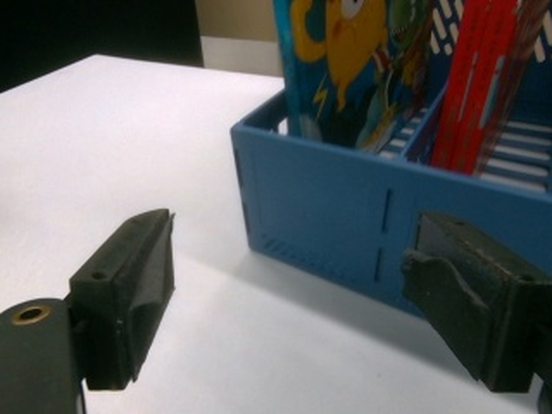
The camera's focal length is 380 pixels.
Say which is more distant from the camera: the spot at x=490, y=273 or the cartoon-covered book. The cartoon-covered book
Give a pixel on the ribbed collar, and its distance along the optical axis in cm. Not visible
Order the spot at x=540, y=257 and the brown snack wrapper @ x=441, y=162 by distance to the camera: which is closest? Can't see any brown snack wrapper
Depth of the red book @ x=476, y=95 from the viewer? Approx. 19.2 centimeters
